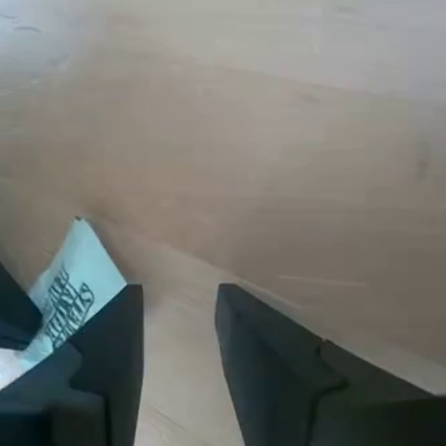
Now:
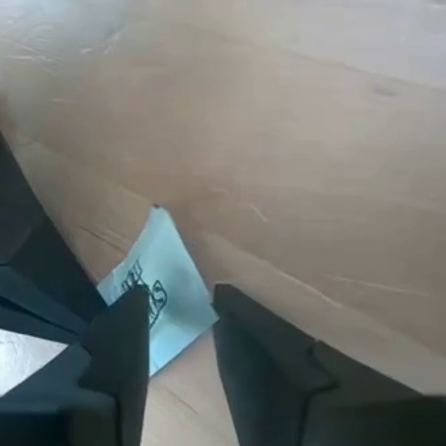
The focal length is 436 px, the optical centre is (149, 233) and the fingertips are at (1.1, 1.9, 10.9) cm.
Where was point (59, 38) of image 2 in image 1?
[11, 72]
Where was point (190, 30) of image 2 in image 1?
[129, 55]
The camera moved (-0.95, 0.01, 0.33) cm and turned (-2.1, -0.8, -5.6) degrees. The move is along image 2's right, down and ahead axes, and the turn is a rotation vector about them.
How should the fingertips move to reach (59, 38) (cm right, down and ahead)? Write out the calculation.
Match in image 1: (11, 72)
Lens distortion: small
Corrected for the turn = (11, 72) rotated by (2.1, 0.8, 5.6) degrees = (33, 42)
Parallax in x = 33 - 59 = -26 px
Pixels from centre = 33 - 149 = -116 px
Depth = (focal length * move right - pixels from centre * move ahead) / parallax = (436 * (-0.95) - (-116) * 0.33) / (-26) = (-414.2 - (-38.28)) / (-26) = -375.92 / (-26) = 14.5 cm
Right of the camera = (x - centre x) * depth / focal length = (59 - 149) * 14.5 / 436 = -3.0 cm
Down from the camera = (y - centre y) * depth / focal length = (38 - 233) * 14.5 / 436 = -6.5 cm
From the fingertips = (right, down, depth) - fingertips = (-3.0, -6.5, 14.5) - (1.1, 1.9, 10.9) = (-4.1, -8.4, 3.6) cm
Between the fingers? no
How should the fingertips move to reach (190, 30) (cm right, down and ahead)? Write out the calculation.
Match in image 1: (129, 55)
Lens distortion: small
Corrected for the turn = (129, 55) rotated by (2.1, 0.8, 5.6) degrees = (153, 35)
Parallax in x = 153 - 190 = -37 px
Pixels from centre = 153 - 149 = 4 px
Depth = (focal length * move right - pixels from centre * move ahead) / parallax = (436 * (-0.95) - 4 * 0.33) / (-37) = (-414.2 - 1.32) / (-37) = -415.52 / (-37) = 11.2 cm
Right of the camera = (x - centre x) * depth / focal length = (190 - 149) * 11.2 / 436 = 1.1 cm
Down from the camera = (y - centre y) * depth / focal length = (30 - 233) * 11.2 / 436 = -5.2 cm
From the fingertips = (right, down, depth) - fingertips = (1.1, -5.2, 11.2) - (1.1, 1.9, 10.9) = (0.0, -7.1, 0.3) cm
Between the fingers? no
